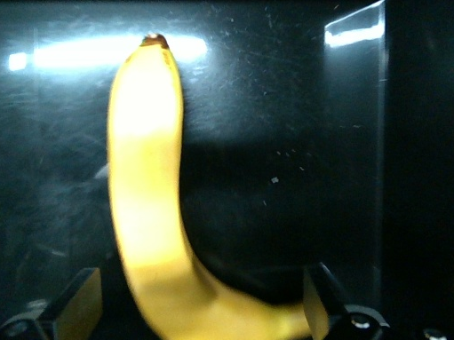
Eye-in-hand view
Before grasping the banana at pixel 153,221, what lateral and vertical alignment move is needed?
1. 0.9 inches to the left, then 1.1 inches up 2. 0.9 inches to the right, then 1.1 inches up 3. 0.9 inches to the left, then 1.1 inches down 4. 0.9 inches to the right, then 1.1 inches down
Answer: 1
